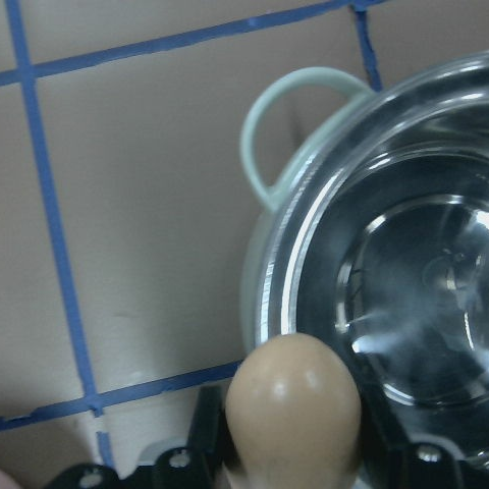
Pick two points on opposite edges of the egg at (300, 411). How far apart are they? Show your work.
Actual size ≈ 3.9 cm
Endpoints: (225, 411), (360, 411)
Size in pixels = 360 - 225 = 135 px
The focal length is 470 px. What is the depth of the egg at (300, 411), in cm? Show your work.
Depth = focal length · actual size / size in pixels = 470 · 3.9 / 135 = 13.6 cm
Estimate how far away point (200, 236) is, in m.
0.34
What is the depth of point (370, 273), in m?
0.30
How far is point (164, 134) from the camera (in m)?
0.34
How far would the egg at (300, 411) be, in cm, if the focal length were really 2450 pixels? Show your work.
Depth = focal length · actual size / size in pixels = 2450 · 3.9 / 135 = 70.8 cm
